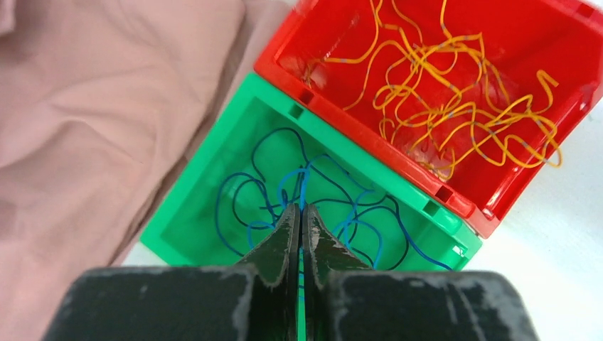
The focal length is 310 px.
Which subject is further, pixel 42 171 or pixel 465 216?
pixel 42 171

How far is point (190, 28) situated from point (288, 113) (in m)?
0.112

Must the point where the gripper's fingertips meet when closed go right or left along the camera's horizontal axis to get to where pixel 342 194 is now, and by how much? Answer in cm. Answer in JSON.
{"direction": "right", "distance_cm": 3.0}

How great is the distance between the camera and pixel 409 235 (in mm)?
231

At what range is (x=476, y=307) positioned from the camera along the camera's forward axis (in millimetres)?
31

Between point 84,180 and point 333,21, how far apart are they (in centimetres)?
23.2

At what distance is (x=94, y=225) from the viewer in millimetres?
256

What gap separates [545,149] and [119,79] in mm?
307

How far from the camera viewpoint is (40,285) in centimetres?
25.6

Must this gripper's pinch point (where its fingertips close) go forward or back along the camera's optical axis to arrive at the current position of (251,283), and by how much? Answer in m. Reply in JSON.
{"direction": "back", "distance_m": 0.116}

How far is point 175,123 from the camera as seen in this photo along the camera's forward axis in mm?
238

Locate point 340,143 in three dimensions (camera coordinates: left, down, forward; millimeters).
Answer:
(-18, -15, 166)

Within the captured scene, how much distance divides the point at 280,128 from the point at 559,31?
17.7cm

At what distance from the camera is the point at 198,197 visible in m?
0.194

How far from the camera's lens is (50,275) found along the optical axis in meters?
0.256

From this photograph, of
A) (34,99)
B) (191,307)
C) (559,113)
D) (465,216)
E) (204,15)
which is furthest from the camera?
(34,99)

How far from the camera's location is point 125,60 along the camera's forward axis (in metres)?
0.249

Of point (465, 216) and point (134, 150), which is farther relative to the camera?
point (134, 150)

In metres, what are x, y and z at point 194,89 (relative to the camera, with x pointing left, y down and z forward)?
(0.082, -0.060, 0.224)

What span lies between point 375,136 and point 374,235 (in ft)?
0.337

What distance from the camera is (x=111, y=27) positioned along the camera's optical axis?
0.820 feet

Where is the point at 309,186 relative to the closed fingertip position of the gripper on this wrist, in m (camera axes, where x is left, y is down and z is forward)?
(-0.005, -0.007, 0.093)

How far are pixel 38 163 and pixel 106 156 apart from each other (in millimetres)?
56

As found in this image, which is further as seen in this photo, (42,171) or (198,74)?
(42,171)

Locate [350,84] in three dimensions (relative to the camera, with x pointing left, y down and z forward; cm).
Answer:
(-3.3, -6.6, 23.3)

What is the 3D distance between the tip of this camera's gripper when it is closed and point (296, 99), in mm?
60

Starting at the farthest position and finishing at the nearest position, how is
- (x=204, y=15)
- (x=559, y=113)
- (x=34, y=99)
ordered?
(x=34, y=99)
(x=204, y=15)
(x=559, y=113)
